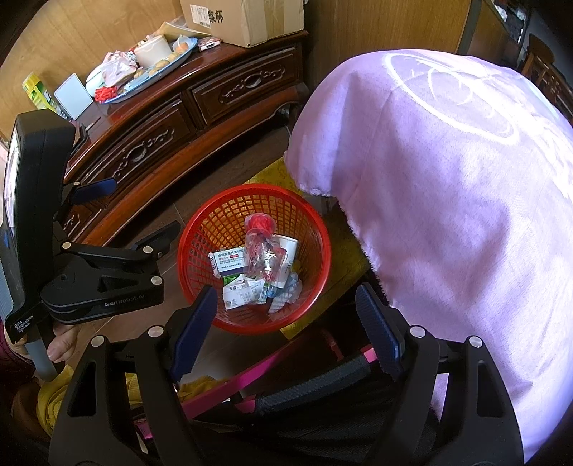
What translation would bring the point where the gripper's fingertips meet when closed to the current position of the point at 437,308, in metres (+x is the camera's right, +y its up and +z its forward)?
(0.123, -0.029, 0.013)

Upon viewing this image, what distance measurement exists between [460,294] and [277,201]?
0.276 m

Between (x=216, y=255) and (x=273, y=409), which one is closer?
(x=273, y=409)

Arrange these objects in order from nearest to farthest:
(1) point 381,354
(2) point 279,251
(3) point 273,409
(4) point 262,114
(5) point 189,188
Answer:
1. (1) point 381,354
2. (3) point 273,409
3. (2) point 279,251
4. (4) point 262,114
5. (5) point 189,188

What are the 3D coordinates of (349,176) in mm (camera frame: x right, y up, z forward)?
(70, 60, 239)

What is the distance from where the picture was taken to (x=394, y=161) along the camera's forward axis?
0.172m

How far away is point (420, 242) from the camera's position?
0.545 ft

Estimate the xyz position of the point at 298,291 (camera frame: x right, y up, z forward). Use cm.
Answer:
(2.0, -11.7, 40.4)

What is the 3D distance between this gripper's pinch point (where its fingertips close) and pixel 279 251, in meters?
0.218

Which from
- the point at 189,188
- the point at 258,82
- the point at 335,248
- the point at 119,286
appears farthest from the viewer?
the point at 189,188

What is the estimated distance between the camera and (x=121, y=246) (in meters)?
0.669

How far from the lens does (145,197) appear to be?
52.5cm

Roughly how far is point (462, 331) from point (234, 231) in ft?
1.219

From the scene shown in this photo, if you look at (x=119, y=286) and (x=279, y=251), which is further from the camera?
(x=279, y=251)

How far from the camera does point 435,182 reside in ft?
0.459

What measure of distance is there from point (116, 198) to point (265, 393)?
57.7 cm

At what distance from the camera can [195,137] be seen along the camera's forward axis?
1.719 feet

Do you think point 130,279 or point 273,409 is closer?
point 130,279

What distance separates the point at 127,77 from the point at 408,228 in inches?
26.63

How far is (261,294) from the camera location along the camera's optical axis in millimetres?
335

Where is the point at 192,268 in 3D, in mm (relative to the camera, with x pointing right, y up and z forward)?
(-141, -58, 302)

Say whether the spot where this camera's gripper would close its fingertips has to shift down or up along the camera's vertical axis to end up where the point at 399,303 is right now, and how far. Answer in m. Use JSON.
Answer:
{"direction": "down", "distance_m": 0.033}

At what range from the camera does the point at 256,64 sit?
1.477ft

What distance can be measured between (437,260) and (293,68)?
642 millimetres

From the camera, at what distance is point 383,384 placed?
174mm

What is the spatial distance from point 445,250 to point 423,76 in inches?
6.45

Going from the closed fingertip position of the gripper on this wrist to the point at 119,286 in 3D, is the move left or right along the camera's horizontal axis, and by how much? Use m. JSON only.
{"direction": "left", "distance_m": 0.103}
